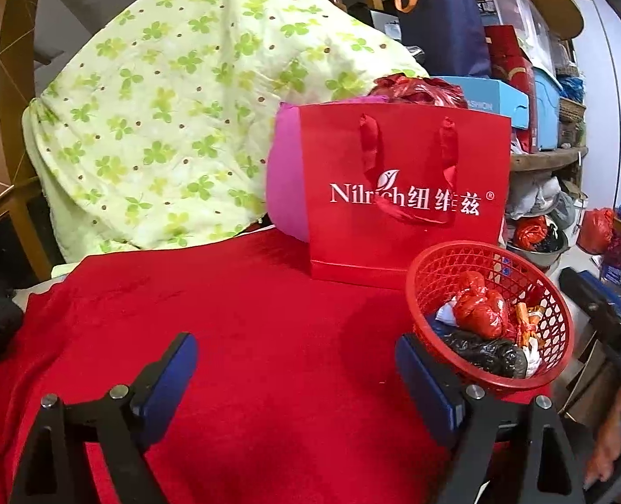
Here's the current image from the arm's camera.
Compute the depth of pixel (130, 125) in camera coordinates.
0.771 m
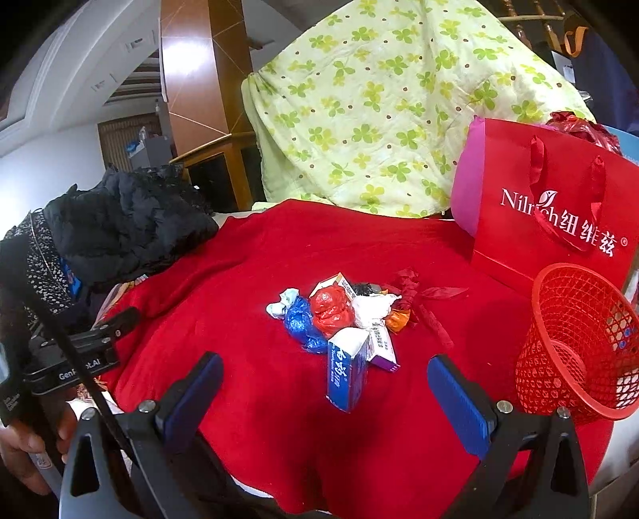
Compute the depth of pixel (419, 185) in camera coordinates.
0.892 m
